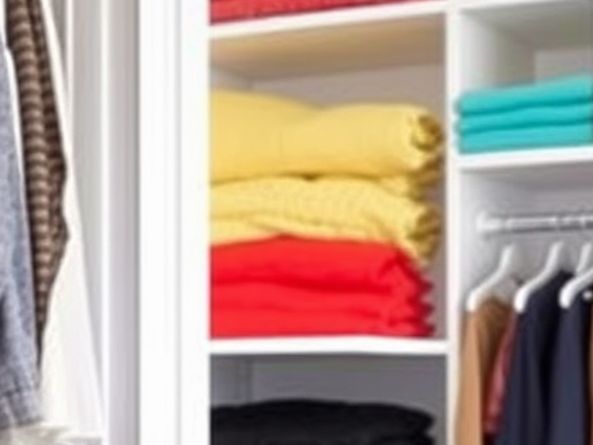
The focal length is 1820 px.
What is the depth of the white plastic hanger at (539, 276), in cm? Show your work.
Edges: (562, 248), (513, 312)
Physical span ≈ 13.8 cm
Apparent span = sqrt((562 - 513)^2 + (312 - 248)^2) = 81 px
Depth = focal length * physical span / apparent span = 1820 * 13.8 / 81 = 310.1 cm
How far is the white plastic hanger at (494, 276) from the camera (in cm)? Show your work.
Edges: (515, 249), (466, 312)
Physical span ≈ 14.1 cm
Apparent span = sqrt((515 - 466)^2 + (312 - 249)^2) = 80 px
Depth = focal length * physical span / apparent span = 1820 * 14.1 / 80 = 320.8 cm
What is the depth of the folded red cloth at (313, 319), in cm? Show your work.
Edges: (210, 311), (429, 311)
Physical span ≈ 37.9 cm
Apparent span = 429 - 210 = 219 px
Depth = focal length * physical span / apparent span = 1820 * 37.9 / 219 = 315.0 cm
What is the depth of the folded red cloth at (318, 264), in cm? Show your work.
Edges: (210, 259), (421, 271)
Physical span ≈ 36.3 cm
Apparent span = sqrt((421 - 210)^2 + (271 - 259)^2) = 211 px
Depth = focal length * physical span / apparent span = 1820 * 36.3 / 211 = 313.1 cm
